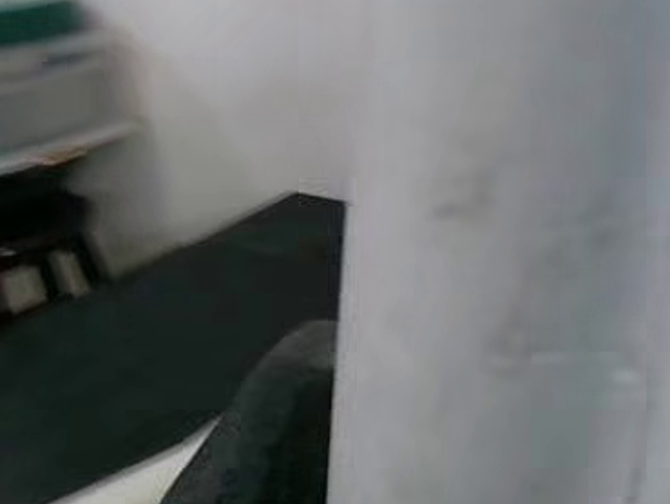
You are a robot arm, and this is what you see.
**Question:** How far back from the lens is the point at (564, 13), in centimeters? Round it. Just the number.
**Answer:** 5

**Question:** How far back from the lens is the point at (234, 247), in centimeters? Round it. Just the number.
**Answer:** 84

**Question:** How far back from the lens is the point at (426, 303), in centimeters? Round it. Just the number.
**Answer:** 6

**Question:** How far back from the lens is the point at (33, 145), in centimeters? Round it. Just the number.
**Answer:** 97

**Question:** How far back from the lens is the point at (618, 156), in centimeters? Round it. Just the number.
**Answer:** 5

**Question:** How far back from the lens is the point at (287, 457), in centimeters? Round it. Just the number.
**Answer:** 7

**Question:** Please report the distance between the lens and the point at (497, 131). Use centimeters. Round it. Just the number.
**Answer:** 6

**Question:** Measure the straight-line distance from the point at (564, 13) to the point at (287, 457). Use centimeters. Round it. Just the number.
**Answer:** 4

